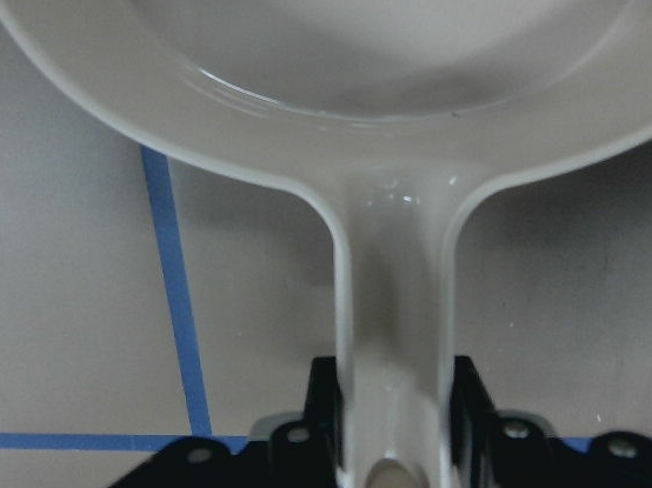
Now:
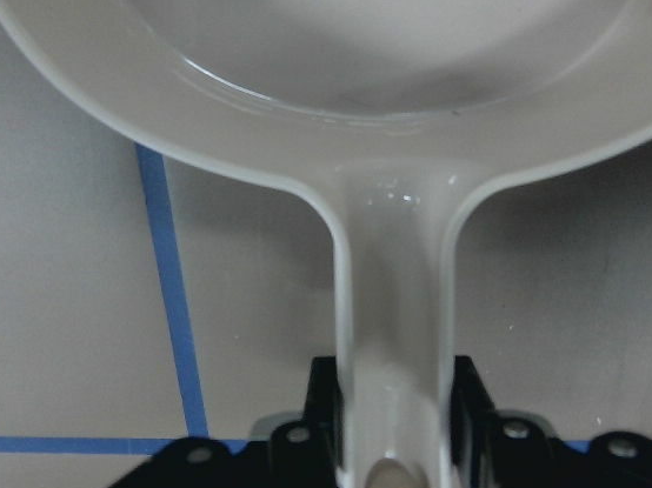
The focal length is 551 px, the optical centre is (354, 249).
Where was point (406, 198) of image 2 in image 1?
[406, 198]
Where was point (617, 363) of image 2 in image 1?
[616, 361]
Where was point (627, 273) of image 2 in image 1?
[627, 271]
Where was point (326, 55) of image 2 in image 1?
[328, 56]
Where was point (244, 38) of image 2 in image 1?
[246, 39]
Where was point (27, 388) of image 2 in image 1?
[33, 385]
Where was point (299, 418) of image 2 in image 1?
on the gripper
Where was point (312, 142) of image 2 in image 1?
[313, 142]
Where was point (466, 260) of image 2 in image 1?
[466, 258]
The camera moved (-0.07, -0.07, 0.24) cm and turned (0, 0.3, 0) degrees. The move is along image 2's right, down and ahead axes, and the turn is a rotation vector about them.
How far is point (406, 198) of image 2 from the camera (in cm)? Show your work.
Match in image 1: (406, 198)
Lens distortion: small
Without the rotation = (406, 198) rotated by (0, -0.3, 0) degrees = (403, 198)
Disparity in x = 403 - 406 = -3 px, too small to triangulate
Depth by eye ≈ 15.0 cm
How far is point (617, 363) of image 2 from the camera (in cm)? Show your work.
Match in image 1: (616, 361)
Lens distortion: small
Without the rotation = (616, 361) rotated by (0, -0.3, 0) degrees = (612, 361)
Disparity in x = 612 - 617 = -5 px, too small to triangulate
Depth by eye ≈ 23.2 cm
